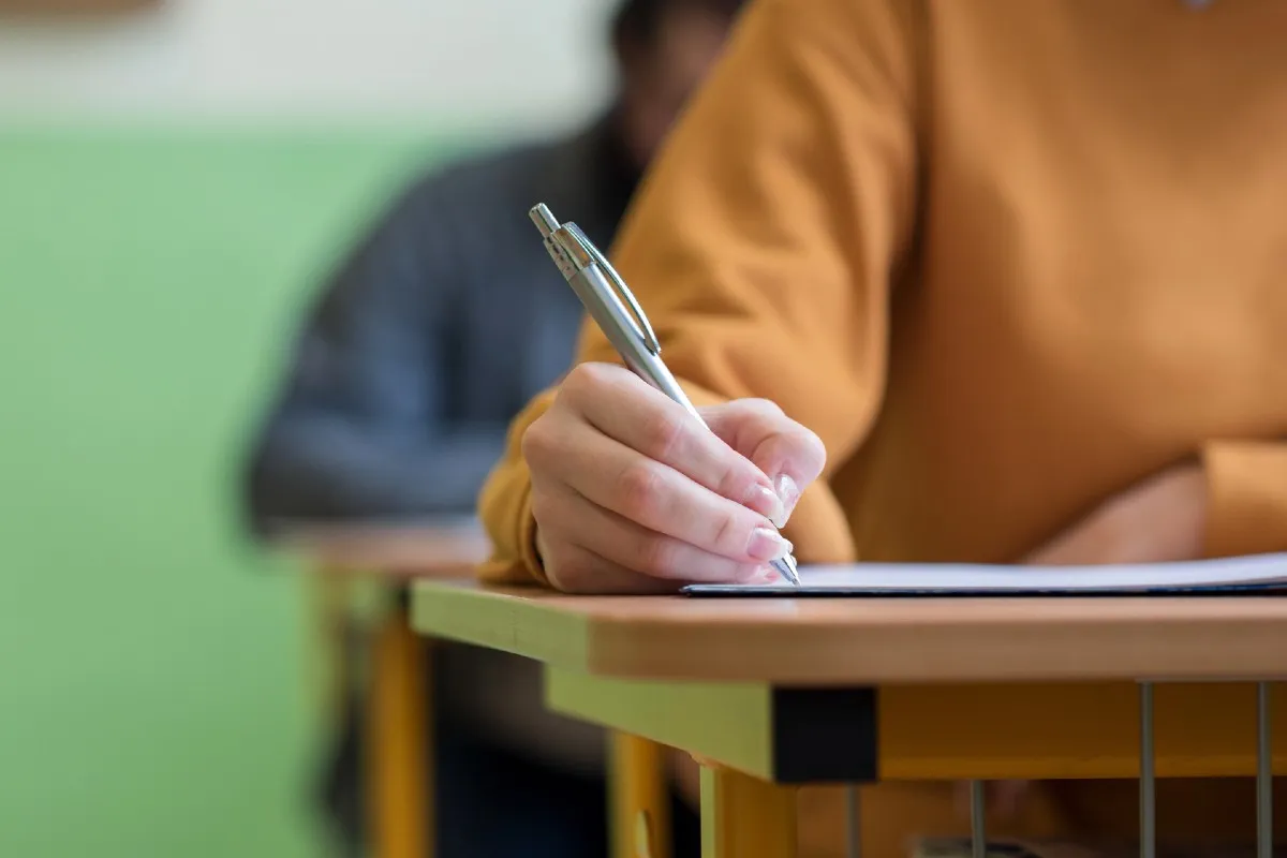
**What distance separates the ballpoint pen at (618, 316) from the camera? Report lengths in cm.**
68.6 cm

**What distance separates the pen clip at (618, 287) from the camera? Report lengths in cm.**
69.5 cm

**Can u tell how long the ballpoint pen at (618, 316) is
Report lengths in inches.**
4.9 in

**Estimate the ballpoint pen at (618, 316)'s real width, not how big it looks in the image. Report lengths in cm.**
1.1 cm

